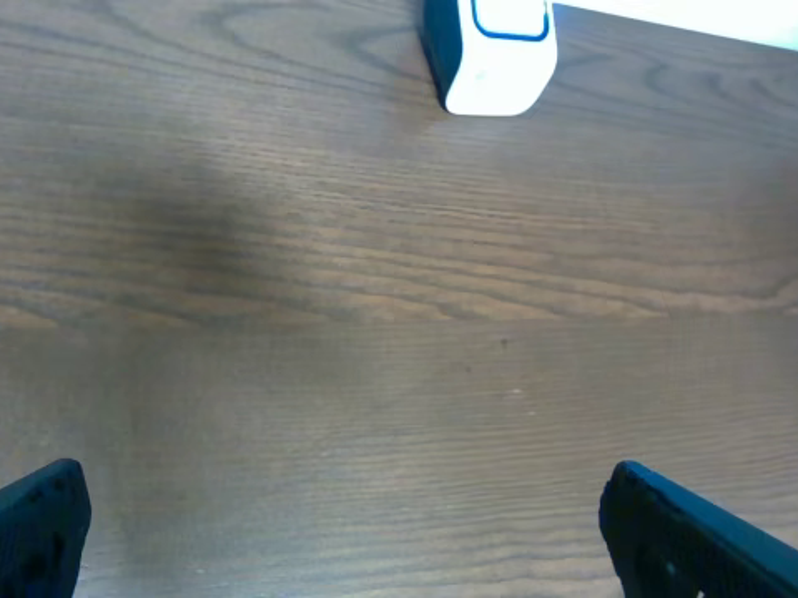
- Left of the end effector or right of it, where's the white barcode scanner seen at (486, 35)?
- For the white barcode scanner seen at (486, 35), it's right.
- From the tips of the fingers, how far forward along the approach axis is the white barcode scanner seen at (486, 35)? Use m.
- That'd be 0.379 meters.
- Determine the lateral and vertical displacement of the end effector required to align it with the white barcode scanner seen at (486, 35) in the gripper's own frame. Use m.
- The alignment correction needed for the white barcode scanner seen at (486, 35) in the gripper's own frame is 0.106 meters right and 0.073 meters up.
